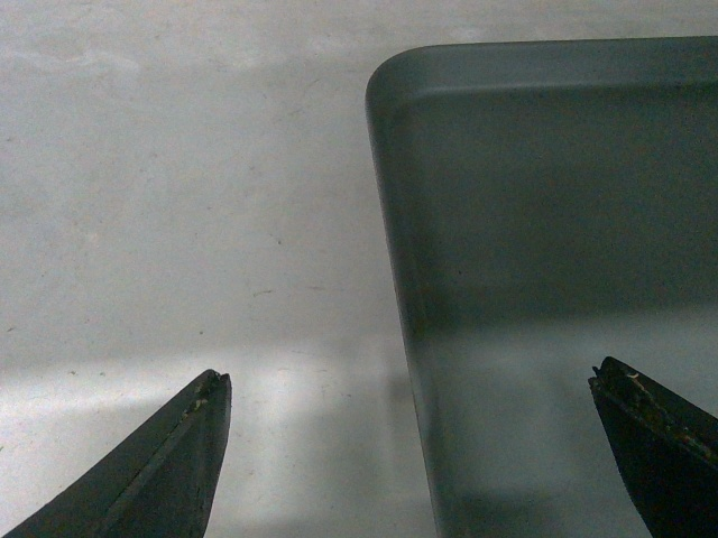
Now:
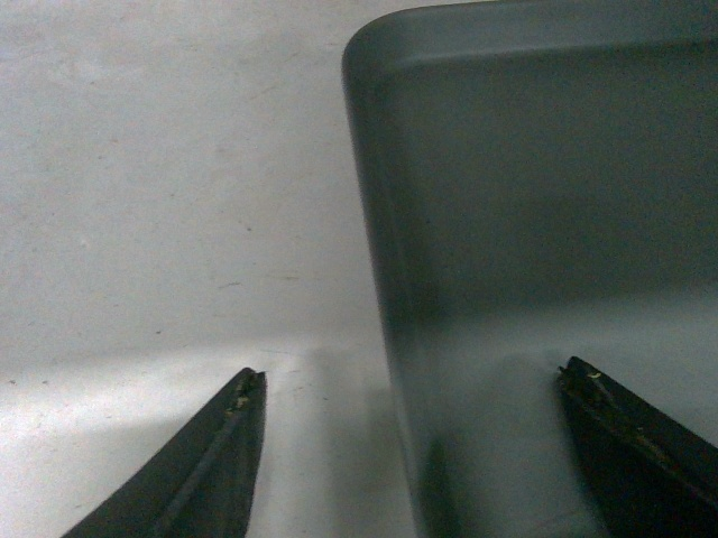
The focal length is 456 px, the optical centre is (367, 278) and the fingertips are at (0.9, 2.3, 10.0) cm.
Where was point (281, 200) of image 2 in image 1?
[309, 216]
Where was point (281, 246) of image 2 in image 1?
[310, 259]
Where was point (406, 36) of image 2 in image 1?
[422, 70]
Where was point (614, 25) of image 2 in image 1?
[612, 66]
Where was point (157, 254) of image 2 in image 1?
[196, 262]
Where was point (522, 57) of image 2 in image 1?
[526, 93]
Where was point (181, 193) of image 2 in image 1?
[216, 206]
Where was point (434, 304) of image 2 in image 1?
[448, 309]
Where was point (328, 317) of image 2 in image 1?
[355, 326]
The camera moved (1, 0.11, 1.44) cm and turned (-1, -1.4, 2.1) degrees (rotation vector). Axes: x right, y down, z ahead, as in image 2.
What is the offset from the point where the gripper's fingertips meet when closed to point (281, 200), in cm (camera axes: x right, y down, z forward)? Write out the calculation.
Match in image 1: (309, 216)
Lens distortion: small
With the camera's turn undone = (309, 216) rotated by (1, 1.4, -2.1) degrees = (318, 210)
Disparity in x = 318 - 281 = 37 px
Pixels from centre = 318 - 367 = -49 px
Depth = (focal length × move right - pixels from centre × move ahead) / disparity = (456 × 1 - (-49) × 1.44) / 37 = (456 - (-70.56)) / 37 = 526.56 / 37 = 14.2 cm
Right of the camera = (x - centre x) × depth / focal length = (281 - 367) × 14.2 / 456 = -2.7 cm
Down from the camera = (y - centre y) × depth / focal length = (200 - 278) × 14.2 / 456 = -2.4 cm
Offset = (right, down, depth) - fingertips = (-2.7, -2.4, 14.2) - (0.9, 2.3, 10.0) = (-3.6, -4.7, 4.2) cm
Between the fingers? no
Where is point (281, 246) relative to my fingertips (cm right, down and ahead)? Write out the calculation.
Match in image 1: (310, 259)
Lens distortion: small
With the camera's turn undone = (310, 259) rotated by (1, 1.4, -2.1) degrees = (320, 253)
Disparity in x = 320 - 281 = 39 px
Pixels from centre = 320 - 367 = -47 px
Depth = (focal length × move right - pixels from centre × move ahead) / disparity = (456 × 1 - (-47) × 1.44) / 39 = (456 - (-67.68)) / 39 = 523.68 / 39 = 13.4 cm
Right of the camera = (x - centre x) × depth / focal length = (281 - 367) × 13.4 / 456 = -2.5 cm
Down from the camera = (y - centre y) × depth / focal length = (246 - 278) × 13.4 / 456 = -0.9 cm
Offset = (right, down, depth) - fingertips = (-2.5, -0.9, 13.4) - (0.9, 2.3, 10.0) = (-3.4, -3.2, 3.4) cm
Between the fingers? no
